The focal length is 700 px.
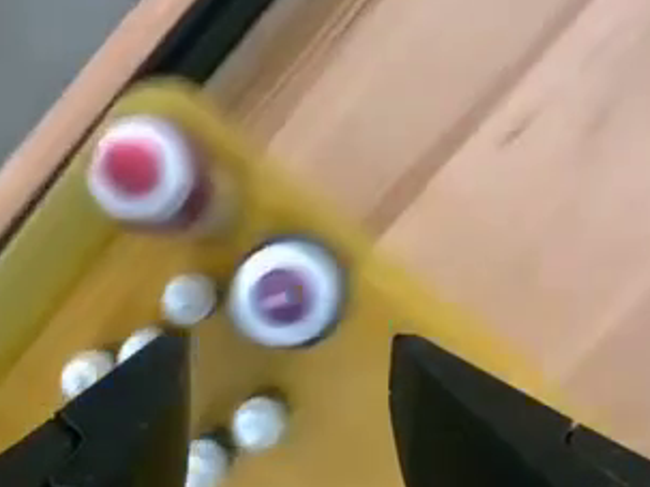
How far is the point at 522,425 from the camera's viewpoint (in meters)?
0.078

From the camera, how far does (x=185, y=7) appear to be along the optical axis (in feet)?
0.908

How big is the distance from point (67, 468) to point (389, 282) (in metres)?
0.226

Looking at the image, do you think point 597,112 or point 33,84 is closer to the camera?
point 597,112

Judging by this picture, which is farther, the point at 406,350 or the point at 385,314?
the point at 385,314

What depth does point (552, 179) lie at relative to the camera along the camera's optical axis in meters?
0.281

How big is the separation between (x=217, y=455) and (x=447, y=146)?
0.485ft

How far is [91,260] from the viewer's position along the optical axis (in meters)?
0.285

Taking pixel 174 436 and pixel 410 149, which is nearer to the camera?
pixel 174 436

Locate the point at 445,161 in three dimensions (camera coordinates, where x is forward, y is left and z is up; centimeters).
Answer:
(28.2, -4.6, 3.2)

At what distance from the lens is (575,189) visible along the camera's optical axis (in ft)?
0.919

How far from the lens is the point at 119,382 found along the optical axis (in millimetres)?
82

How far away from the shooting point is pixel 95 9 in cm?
116.2

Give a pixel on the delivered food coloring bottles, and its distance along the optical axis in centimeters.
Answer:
(194, 294), 24.6 centimeters

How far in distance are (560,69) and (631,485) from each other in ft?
0.792

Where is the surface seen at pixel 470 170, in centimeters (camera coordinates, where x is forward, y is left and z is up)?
(28.2, -5.6, 2.9)

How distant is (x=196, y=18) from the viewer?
277mm

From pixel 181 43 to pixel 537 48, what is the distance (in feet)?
0.461
